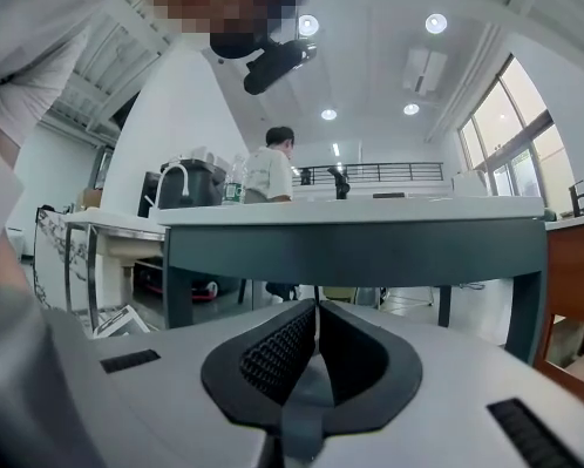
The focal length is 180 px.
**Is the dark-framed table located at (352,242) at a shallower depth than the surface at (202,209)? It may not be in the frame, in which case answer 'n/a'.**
Yes.

